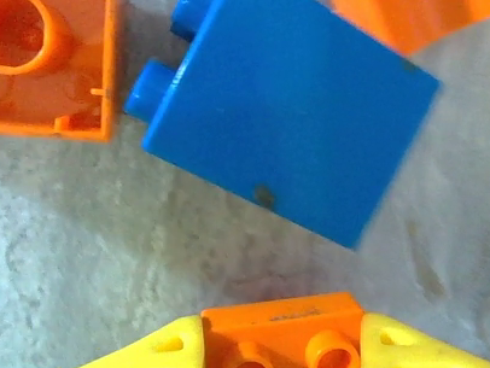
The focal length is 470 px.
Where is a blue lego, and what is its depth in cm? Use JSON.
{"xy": [286, 106], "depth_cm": 7.1}
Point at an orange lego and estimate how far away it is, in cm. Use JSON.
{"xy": [4, 3], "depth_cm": 7.2}
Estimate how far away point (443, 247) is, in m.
0.119
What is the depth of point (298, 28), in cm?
7.0
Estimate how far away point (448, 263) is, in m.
0.121
